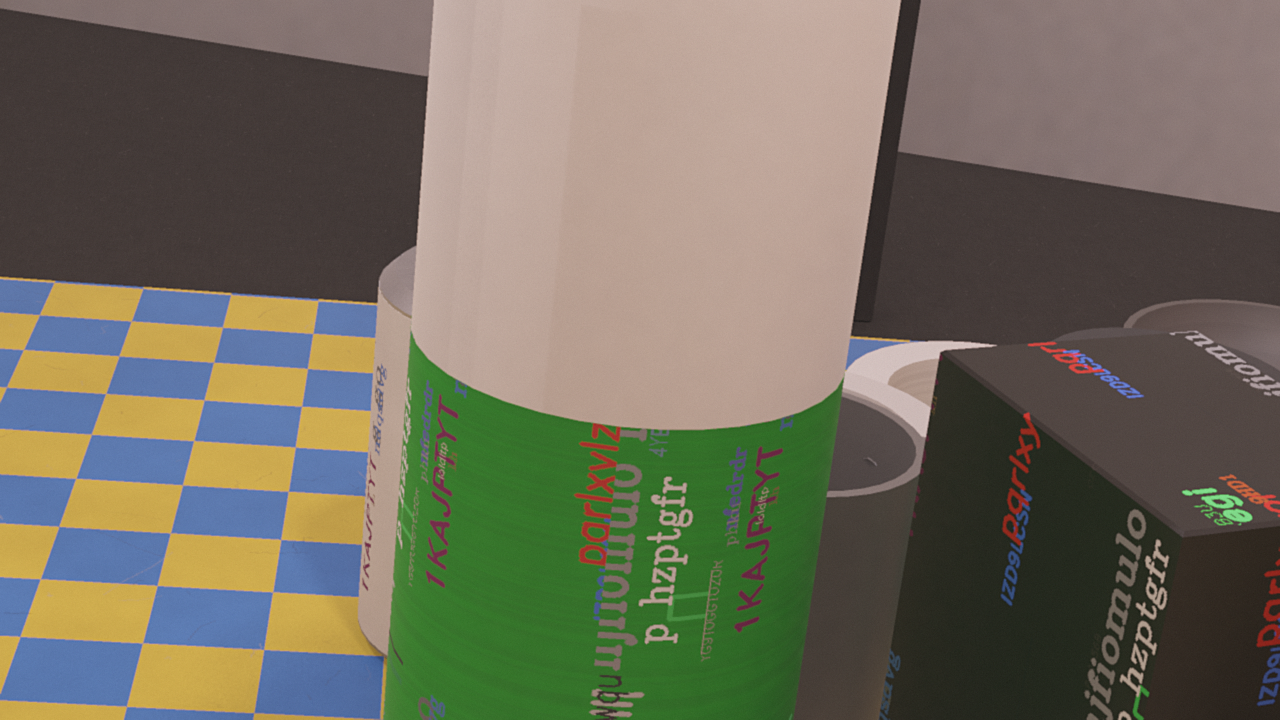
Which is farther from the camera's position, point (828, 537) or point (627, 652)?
point (828, 537)

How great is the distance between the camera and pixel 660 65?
395 millimetres

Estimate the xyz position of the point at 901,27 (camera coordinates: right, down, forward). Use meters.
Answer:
(0.364, -0.463, 3.186)

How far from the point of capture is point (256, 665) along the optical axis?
2.061ft

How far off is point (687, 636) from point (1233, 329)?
51.5cm

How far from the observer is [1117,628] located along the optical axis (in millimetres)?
425

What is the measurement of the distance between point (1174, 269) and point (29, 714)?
3.308 meters

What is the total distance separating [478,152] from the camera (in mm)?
416

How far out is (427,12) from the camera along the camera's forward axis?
4.275m

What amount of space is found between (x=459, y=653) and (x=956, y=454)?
0.361ft

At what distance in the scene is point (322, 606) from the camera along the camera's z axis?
2.173 ft

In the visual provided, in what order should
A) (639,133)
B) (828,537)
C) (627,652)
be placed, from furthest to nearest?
(828,537)
(627,652)
(639,133)

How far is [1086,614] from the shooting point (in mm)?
433

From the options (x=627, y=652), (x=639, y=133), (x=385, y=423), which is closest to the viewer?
(x=639, y=133)

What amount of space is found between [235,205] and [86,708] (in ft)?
9.849

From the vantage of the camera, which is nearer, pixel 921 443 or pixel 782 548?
pixel 782 548

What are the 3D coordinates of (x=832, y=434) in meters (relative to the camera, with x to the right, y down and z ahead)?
(0.038, 0.015, 0.456)

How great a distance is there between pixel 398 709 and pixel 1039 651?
0.132 metres

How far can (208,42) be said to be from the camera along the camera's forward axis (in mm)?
4378

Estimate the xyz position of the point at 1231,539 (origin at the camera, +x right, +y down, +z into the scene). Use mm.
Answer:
(106, 32, 410)

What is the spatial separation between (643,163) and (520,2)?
0.035 m

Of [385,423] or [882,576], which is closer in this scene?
[882,576]

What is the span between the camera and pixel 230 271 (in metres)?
3.284
